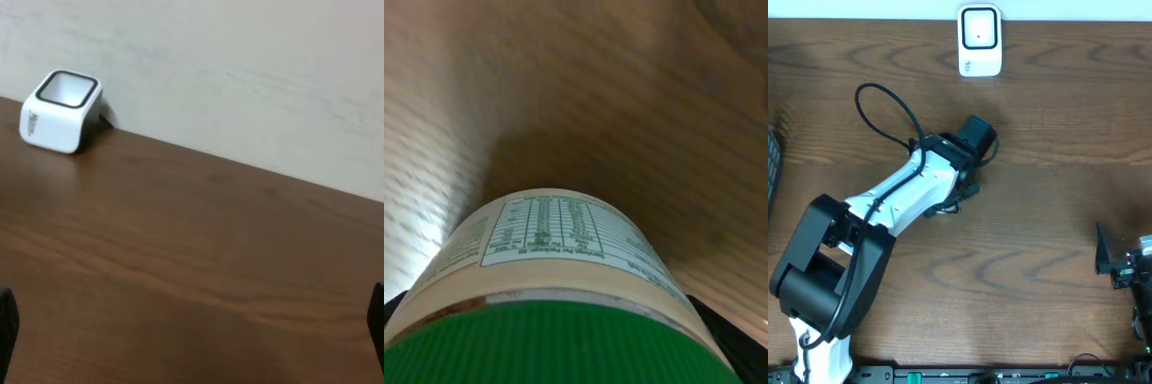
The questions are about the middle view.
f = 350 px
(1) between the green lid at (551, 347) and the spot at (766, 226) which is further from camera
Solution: The spot at (766, 226).
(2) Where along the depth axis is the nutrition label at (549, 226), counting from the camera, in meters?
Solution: 0.076 m.
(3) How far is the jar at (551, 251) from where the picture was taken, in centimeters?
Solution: 6.6 cm.
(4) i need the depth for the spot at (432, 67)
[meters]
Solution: 0.095 m.
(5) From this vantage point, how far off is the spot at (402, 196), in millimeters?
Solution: 103 mm.
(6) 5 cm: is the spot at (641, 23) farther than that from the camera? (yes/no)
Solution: Yes.
